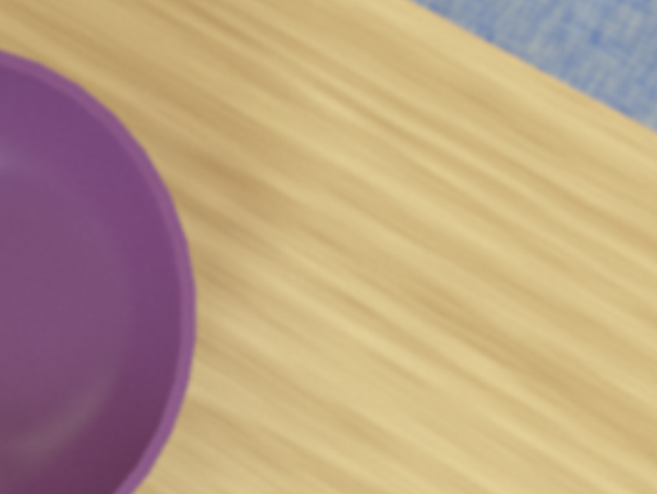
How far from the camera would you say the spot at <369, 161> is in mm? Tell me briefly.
It's roughly 220 millimetres from the lens.
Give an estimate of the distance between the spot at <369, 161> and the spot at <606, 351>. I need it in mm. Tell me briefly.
I get 67 millimetres.
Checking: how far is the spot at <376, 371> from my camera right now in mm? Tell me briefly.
It's roughly 218 millimetres from the lens.
